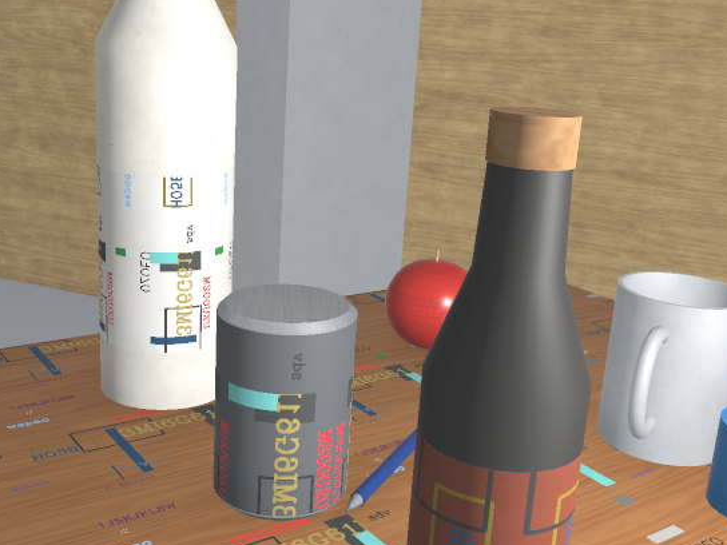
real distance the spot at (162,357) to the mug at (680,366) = 32 cm.
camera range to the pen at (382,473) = 52 cm.
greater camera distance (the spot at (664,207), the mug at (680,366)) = The spot at (664,207).
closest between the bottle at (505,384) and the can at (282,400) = The bottle.
